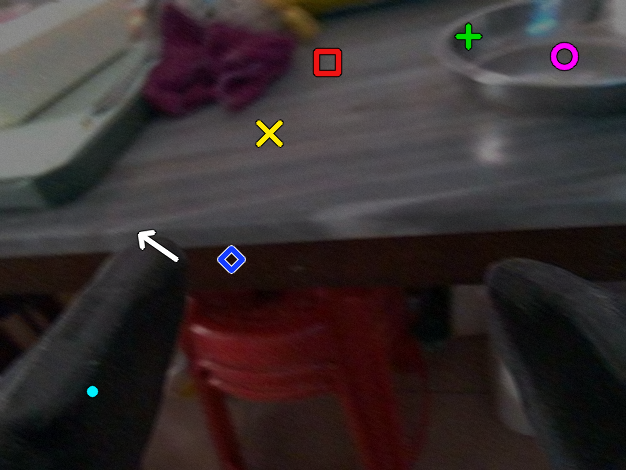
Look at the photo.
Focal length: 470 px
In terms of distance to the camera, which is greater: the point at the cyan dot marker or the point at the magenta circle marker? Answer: The point at the magenta circle marker
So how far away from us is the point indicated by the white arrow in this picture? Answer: Approx. 26.4 centimetres
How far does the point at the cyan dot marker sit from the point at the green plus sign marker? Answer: Approx. 32.6 centimetres
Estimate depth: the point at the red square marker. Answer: Approx. 39.9 centimetres
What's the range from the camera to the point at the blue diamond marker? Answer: Approx. 26.3 centimetres
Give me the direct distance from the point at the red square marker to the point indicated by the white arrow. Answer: Approx. 22.8 centimetres
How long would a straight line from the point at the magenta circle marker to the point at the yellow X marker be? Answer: Approx. 19.7 centimetres
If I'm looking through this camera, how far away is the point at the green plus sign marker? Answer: Approx. 31.5 centimetres
